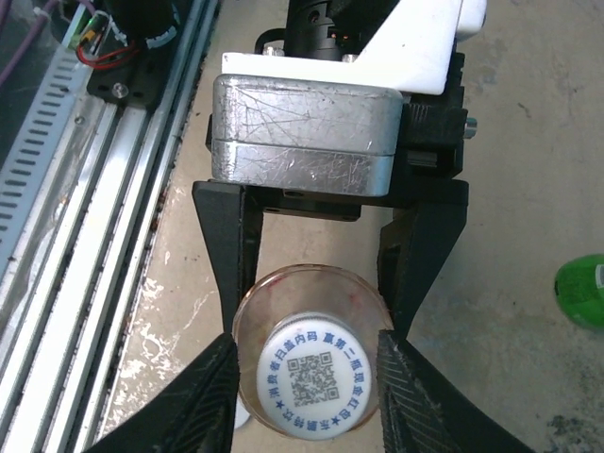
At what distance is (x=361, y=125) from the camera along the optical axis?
0.08 m

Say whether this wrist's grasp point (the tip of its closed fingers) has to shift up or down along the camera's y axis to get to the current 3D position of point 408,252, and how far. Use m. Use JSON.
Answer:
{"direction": "up", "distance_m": 0.022}

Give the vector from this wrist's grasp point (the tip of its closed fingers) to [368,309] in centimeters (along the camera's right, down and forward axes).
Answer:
(2.4, -0.1, 4.4)

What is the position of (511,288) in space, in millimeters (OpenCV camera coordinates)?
(204, 62, 359)

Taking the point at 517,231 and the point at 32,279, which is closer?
the point at 32,279

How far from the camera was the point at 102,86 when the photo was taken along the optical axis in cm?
36.9

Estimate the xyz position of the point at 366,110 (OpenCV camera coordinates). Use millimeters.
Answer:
(13, -24, 77)

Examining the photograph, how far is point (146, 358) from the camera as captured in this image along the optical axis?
0.31 metres

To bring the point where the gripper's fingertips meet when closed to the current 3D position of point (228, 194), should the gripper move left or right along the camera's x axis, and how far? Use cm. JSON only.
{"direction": "left", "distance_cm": 2.9}

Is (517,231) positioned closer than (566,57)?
Yes

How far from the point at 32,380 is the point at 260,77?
1.106 feet

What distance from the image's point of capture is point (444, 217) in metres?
0.14

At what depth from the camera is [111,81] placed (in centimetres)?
37.1

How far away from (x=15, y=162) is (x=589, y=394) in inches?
22.66

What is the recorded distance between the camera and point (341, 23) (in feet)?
0.49

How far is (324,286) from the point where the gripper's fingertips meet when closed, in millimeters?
46

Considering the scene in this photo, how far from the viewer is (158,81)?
0.38 meters

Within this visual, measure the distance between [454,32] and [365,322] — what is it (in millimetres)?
98

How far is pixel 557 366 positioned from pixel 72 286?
17.53 inches

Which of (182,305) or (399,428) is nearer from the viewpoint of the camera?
(399,428)

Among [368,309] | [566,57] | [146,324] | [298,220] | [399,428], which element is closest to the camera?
[399,428]

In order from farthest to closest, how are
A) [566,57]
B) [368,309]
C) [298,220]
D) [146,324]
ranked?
[566,57] > [298,220] > [146,324] > [368,309]

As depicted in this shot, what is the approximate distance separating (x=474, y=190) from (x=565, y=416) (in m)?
0.22

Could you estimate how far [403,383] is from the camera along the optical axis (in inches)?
2.76

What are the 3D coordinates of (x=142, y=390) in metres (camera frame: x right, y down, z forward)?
(-0.130, 0.135, 0.299)

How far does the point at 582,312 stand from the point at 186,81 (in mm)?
450

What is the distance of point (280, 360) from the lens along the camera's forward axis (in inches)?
3.64
